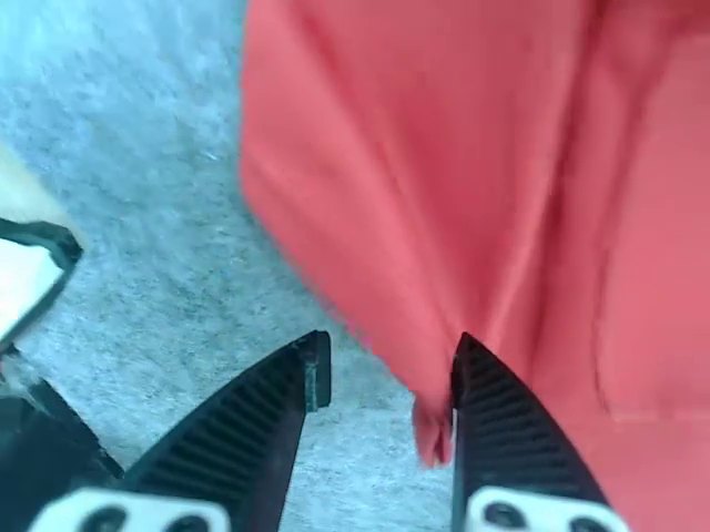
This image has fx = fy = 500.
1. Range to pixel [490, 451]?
Roughly 89 mm.
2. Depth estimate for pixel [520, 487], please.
Roughly 80 mm.
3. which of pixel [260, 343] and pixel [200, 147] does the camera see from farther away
Pixel [260, 343].
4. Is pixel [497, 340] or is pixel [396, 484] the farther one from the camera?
Pixel [396, 484].
